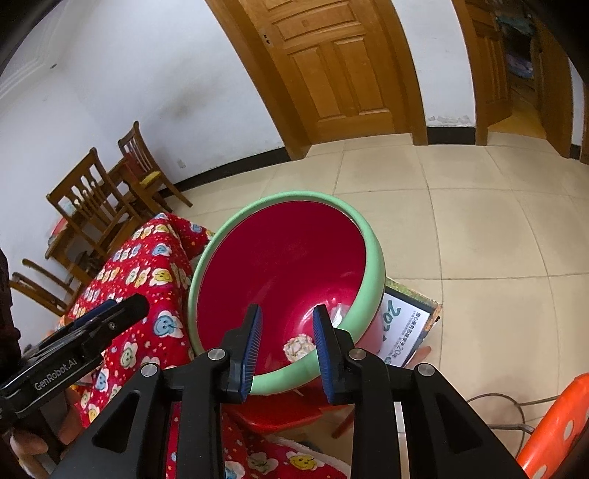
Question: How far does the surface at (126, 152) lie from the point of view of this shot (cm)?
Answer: 153.7

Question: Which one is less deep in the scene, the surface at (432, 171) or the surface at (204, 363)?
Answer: surface at (204, 363)

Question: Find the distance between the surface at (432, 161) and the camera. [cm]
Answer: 102.2

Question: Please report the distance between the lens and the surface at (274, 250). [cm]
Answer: 36.1

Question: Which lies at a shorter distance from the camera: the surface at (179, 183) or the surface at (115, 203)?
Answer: surface at (115, 203)

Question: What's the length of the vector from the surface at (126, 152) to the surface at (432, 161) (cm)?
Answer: 238.5

